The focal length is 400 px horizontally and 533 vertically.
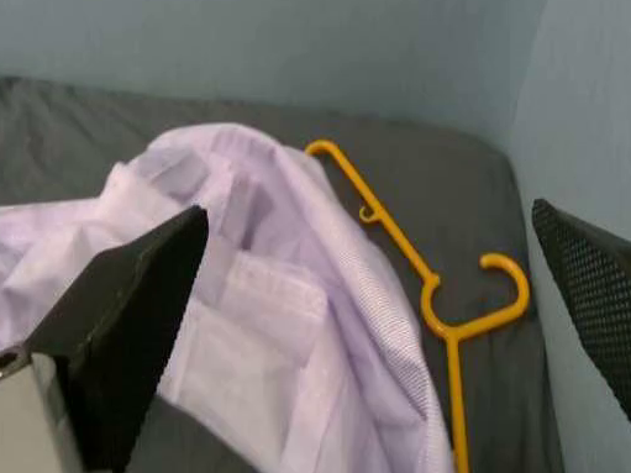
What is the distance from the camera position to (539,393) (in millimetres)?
362

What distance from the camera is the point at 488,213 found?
0.490 meters

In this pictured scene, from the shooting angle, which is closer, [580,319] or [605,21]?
[580,319]

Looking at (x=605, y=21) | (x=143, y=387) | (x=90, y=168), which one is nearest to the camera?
(x=143, y=387)

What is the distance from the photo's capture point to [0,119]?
66.3 centimetres

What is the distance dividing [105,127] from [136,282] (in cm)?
64.5

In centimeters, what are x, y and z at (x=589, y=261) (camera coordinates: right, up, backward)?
(6.4, -0.4, -9.0)

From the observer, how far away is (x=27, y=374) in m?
0.068

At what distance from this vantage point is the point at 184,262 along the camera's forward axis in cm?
10.6

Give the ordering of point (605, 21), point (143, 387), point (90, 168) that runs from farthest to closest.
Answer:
point (90, 168) → point (605, 21) → point (143, 387)

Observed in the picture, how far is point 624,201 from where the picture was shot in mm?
285

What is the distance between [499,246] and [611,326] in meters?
0.403

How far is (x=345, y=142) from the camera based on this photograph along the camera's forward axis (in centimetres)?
57.3

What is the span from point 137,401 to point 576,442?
1.162 feet

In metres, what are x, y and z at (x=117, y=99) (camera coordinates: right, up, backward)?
(-0.332, 0.174, -0.685)

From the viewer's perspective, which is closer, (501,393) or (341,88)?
(501,393)

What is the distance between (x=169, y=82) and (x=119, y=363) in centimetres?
66.5

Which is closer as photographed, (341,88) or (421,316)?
(421,316)

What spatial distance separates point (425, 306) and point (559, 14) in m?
0.278

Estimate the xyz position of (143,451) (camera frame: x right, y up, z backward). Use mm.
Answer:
(-154, -145, -372)

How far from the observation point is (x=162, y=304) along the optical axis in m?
0.094

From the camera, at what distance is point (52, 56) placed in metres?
0.705
